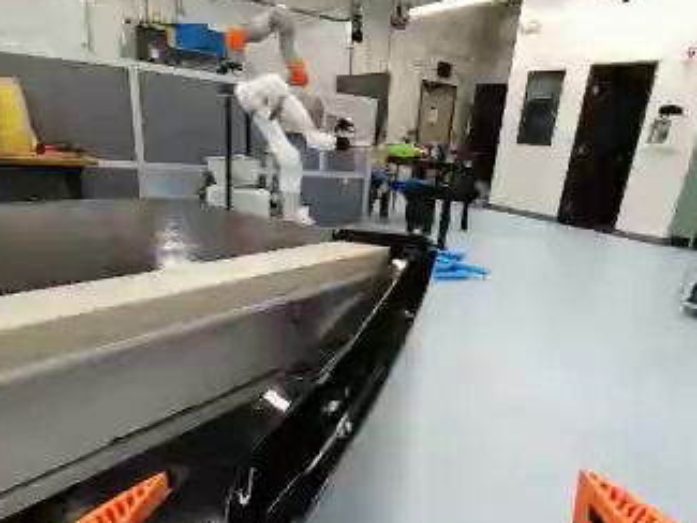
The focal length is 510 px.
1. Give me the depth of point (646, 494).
140 cm.
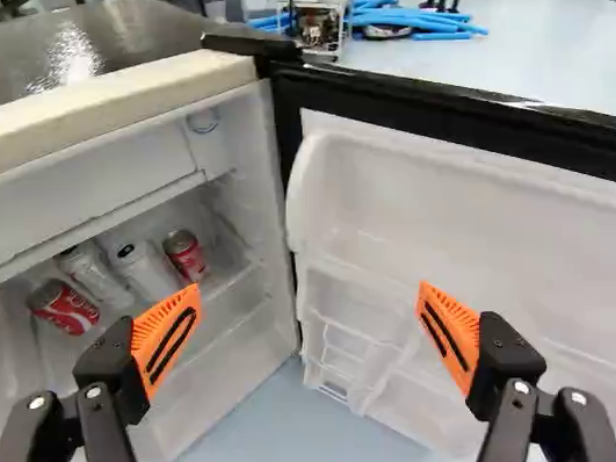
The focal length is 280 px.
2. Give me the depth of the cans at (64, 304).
43 cm.
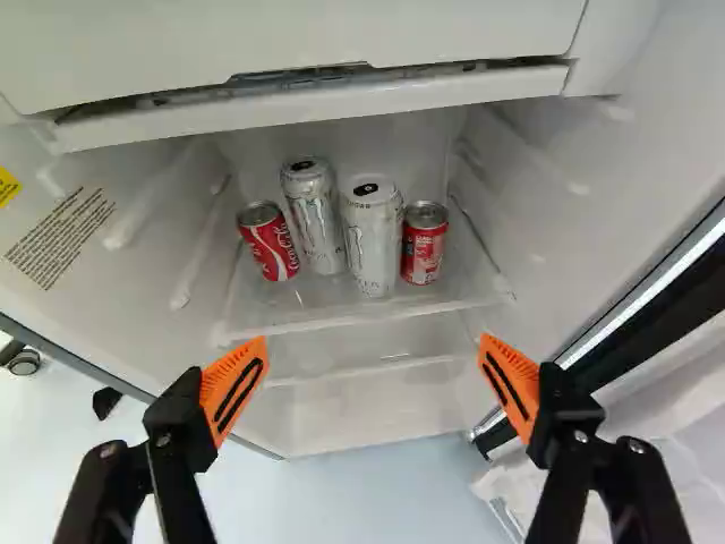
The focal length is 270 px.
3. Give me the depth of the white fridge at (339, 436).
60 cm.
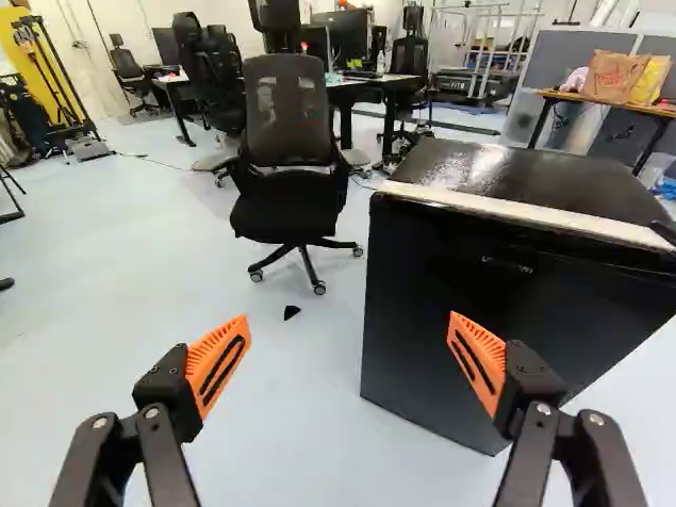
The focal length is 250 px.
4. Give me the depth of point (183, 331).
117 cm.
